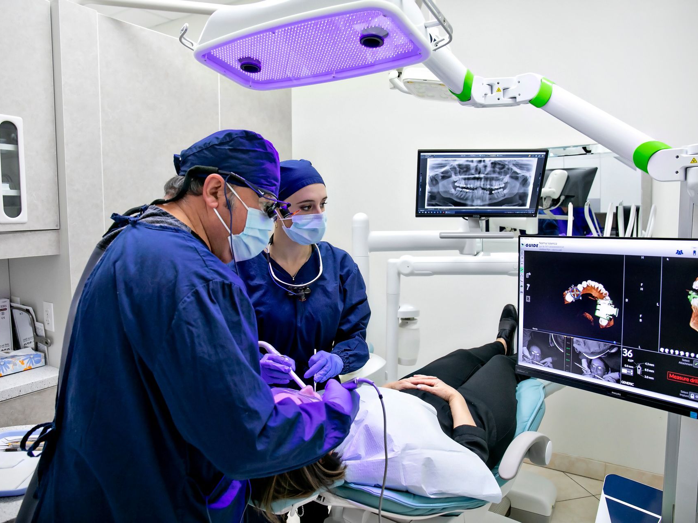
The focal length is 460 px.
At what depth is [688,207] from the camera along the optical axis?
1.10 meters

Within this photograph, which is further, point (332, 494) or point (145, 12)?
point (145, 12)

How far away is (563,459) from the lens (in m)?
2.63

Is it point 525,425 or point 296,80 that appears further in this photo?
point 525,425

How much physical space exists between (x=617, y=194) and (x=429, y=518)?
6.33ft

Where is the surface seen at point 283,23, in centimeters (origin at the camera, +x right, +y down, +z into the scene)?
(-11, -40, 78)

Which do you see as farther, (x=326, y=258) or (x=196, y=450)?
(x=326, y=258)

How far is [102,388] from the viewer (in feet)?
2.59

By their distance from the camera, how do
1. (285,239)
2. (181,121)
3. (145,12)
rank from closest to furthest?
(285,239)
(181,121)
(145,12)

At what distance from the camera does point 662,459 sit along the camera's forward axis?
7.90 ft

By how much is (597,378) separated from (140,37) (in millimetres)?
2278

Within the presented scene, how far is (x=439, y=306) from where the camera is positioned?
115 inches

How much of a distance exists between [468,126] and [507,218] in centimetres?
64

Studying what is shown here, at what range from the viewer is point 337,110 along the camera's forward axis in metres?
3.17

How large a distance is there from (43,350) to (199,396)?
179 cm

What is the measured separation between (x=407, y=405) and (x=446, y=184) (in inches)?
33.2

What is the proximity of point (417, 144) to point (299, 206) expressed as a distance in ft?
4.97

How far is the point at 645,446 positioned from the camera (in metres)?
2.45

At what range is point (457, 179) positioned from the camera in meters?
1.74

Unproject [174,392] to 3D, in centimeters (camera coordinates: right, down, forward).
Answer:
(-29, 22, 75)

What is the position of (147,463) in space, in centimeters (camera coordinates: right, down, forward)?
(-36, 36, 81)

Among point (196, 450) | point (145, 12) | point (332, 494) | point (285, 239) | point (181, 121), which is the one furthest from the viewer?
point (145, 12)

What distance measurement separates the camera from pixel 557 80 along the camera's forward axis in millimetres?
2478
